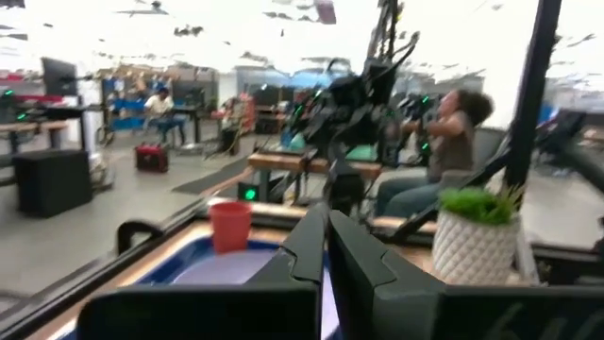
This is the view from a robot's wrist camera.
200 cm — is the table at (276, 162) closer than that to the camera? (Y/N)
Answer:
Y
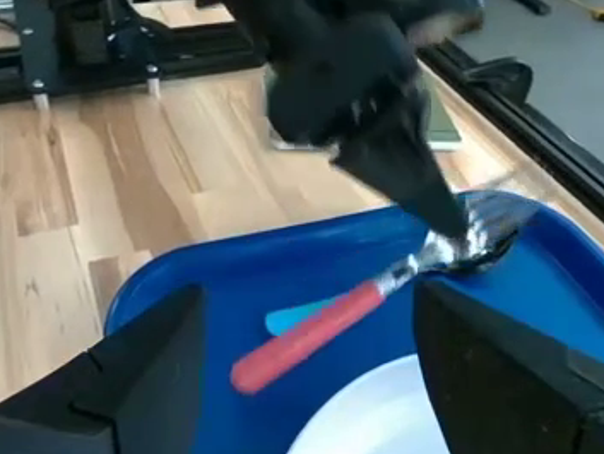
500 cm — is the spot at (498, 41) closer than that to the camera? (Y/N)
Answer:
Y
